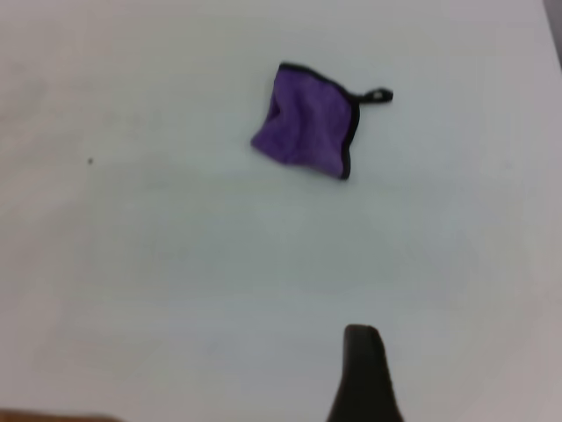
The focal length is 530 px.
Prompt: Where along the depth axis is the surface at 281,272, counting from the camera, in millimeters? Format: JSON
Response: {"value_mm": 498}

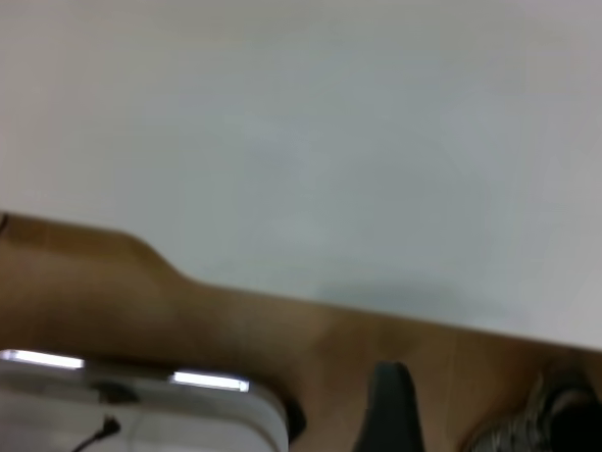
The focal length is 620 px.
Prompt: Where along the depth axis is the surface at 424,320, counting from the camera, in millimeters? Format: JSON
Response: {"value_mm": 426}

